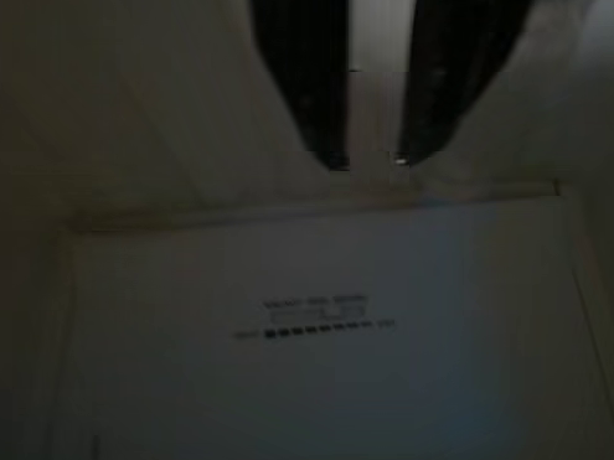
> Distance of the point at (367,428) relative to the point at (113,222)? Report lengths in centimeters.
22
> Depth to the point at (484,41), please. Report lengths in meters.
0.07
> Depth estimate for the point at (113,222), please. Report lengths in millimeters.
346
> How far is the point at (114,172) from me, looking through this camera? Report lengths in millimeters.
294
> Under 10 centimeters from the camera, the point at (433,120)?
yes
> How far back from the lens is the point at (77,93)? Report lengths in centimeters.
23
